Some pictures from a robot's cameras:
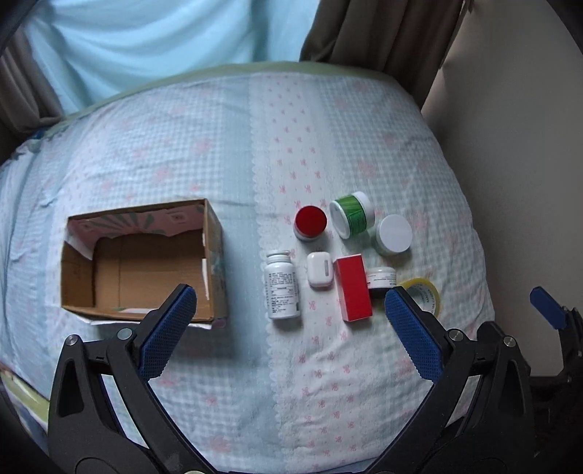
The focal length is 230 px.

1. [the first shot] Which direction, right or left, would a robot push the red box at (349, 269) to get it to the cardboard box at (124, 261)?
left
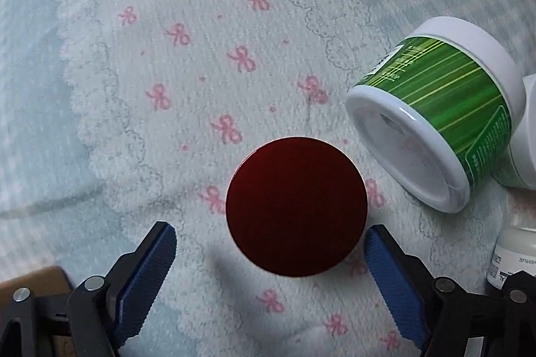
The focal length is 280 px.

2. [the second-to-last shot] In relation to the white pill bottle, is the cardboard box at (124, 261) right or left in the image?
left
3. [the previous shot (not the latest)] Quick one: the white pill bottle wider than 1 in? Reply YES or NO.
YES
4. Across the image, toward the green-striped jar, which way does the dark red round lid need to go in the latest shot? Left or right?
right
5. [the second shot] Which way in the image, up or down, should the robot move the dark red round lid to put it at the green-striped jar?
up
